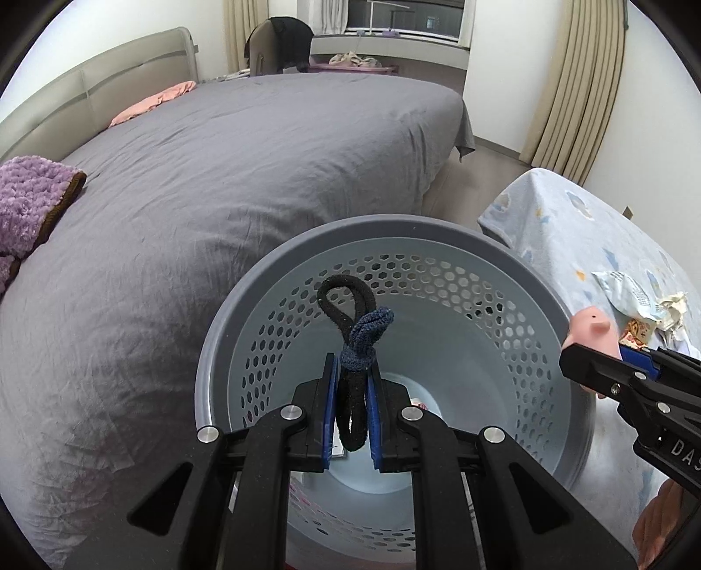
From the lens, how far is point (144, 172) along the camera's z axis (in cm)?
28.3

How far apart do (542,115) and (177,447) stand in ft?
7.191

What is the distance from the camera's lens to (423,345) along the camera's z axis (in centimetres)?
31.3

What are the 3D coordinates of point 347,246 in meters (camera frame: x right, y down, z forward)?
(-0.004, -0.040, 0.227)

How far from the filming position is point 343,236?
0.717ft

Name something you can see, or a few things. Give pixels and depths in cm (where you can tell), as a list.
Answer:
- knotted hair tie [356,347]
- basket [246,347]: 17.7 cm

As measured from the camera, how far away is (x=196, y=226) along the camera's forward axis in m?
0.209

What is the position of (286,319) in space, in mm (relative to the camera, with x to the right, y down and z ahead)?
(-55, 22, 226)

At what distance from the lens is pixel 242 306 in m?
0.170

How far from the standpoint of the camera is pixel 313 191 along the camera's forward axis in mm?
287

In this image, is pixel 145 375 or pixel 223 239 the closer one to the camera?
pixel 145 375

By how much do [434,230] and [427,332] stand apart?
12.9cm

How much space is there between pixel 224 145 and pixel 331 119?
188 mm

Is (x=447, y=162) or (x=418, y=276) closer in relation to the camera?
(x=418, y=276)

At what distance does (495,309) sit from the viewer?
0.749 ft

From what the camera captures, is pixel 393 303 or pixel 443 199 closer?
pixel 393 303

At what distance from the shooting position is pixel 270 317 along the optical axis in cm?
20.5

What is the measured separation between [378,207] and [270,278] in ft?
0.971
